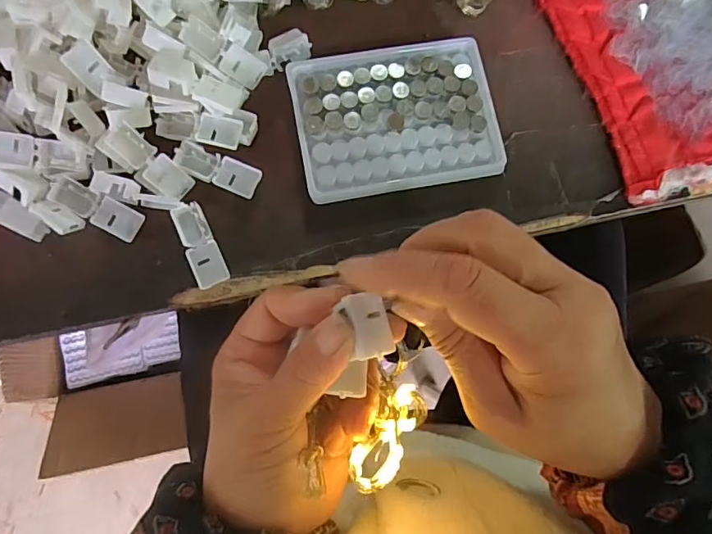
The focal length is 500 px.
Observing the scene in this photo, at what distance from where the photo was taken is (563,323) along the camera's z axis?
0.168 m

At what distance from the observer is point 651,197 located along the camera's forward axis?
342 millimetres

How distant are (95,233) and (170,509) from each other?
179mm

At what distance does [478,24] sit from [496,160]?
109 millimetres

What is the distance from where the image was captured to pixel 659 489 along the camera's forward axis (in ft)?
0.630

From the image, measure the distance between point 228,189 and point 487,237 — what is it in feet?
0.645

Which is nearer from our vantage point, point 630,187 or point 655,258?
point 630,187

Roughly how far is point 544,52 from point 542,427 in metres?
0.287

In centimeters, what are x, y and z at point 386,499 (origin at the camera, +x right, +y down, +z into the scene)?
(1.5, 11.8, 25.6)

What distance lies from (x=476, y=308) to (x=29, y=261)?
284 mm

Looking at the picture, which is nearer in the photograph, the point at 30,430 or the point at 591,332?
the point at 591,332

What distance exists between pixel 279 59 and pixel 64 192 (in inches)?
6.50

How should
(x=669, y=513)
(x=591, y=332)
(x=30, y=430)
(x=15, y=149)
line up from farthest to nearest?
(x=30, y=430) > (x=15, y=149) > (x=669, y=513) > (x=591, y=332)

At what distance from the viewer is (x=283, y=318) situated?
226 millimetres

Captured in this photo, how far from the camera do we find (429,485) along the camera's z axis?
0.904ft

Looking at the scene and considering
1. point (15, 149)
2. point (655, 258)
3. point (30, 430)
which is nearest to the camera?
point (15, 149)

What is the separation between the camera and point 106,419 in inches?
30.89

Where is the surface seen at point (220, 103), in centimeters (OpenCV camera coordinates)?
(-8.5, -10.2, 31.4)

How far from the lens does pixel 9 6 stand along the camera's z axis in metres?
0.278

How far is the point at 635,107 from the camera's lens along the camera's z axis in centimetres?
35.3

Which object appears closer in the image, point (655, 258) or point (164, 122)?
point (164, 122)

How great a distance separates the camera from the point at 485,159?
1.085ft

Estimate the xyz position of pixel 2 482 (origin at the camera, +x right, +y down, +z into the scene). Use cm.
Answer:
(-66.6, 40.6, 93.8)
